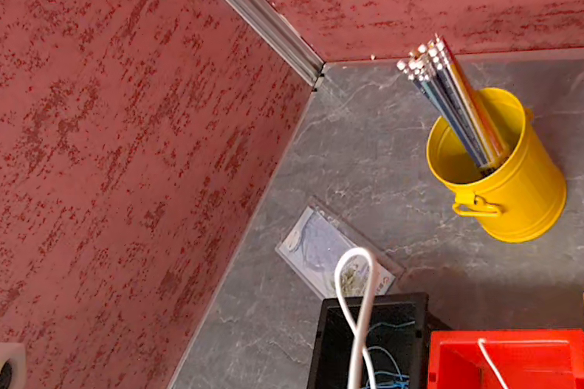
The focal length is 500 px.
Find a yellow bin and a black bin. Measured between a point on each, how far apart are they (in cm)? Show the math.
Yellow bin: at (517, 199), depth ≈ 43.7 cm
Black bin: at (404, 310), depth ≈ 45.8 cm
Difference across the image ≈ 13.6 cm
Depth difference = 45.8 − 43.7 = 2.1 cm
Distance = √(difference across the image² + depth difference²) = √(13.6² + 2.1²) = 13.8 cm
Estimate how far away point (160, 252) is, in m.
0.754
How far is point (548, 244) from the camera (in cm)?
47.4
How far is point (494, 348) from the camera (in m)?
0.391
